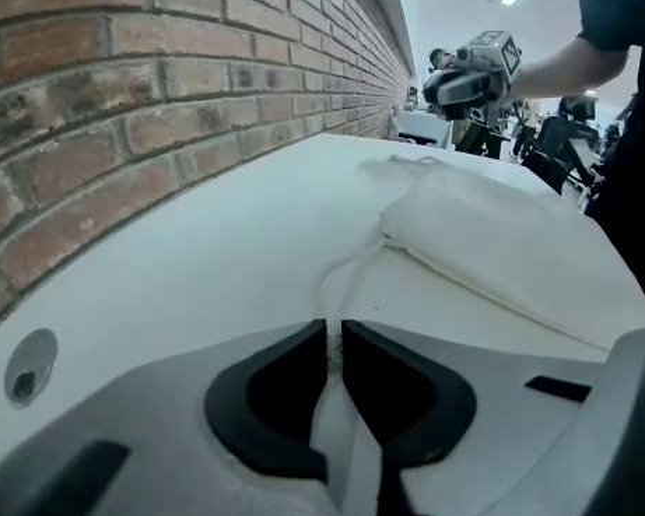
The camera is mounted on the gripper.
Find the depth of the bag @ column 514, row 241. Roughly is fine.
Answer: Approximately 17cm
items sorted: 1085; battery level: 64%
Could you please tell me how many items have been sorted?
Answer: 1085 items
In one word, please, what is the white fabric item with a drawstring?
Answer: Bag
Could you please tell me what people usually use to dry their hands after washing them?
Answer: A towel
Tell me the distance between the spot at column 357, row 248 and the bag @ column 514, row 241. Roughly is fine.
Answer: Approximately 17cm
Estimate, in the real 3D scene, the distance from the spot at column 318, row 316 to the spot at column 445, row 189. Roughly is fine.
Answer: Approximately 25cm
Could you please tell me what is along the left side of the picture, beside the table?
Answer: A brick wall
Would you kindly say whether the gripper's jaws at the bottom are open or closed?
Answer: Nearly closed
